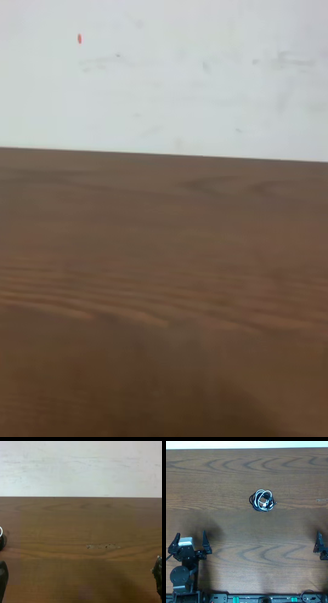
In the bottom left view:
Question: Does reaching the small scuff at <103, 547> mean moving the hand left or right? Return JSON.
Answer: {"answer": "right"}

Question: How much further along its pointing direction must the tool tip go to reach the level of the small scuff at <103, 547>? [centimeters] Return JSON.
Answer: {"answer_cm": 23.5}

